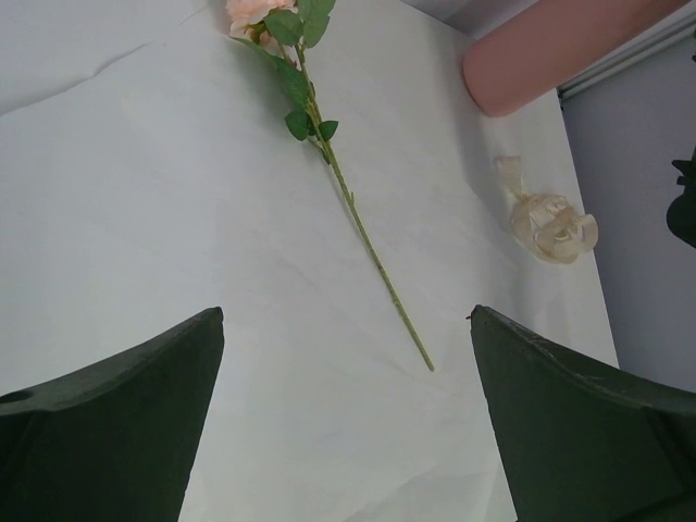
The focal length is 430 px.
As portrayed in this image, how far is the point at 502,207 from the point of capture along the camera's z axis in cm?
63.6

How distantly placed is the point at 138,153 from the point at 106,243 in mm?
77

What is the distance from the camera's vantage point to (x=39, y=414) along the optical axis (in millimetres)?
62

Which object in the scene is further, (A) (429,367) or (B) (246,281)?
(A) (429,367)

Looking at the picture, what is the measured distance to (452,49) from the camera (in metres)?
0.64

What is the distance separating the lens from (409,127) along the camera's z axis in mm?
539

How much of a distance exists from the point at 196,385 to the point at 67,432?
55 mm

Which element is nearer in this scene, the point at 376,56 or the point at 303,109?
the point at 303,109

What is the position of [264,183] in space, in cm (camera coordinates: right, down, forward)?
(-8.1, -7.6, 39.6)

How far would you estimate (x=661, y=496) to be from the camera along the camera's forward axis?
6.2 centimetres

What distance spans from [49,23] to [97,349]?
0.797 ft

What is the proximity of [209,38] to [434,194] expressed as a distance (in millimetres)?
307

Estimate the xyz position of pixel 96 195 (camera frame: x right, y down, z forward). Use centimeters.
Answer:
(-18.6, -5.0, 30.7)

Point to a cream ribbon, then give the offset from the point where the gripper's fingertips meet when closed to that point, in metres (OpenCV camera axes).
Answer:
(555, 231), offset (0.337, -0.073, 0.548)

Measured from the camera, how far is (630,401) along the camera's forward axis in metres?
0.07

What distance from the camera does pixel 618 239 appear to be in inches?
33.00

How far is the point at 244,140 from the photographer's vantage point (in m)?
0.39

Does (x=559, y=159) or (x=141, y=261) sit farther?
(x=559, y=159)
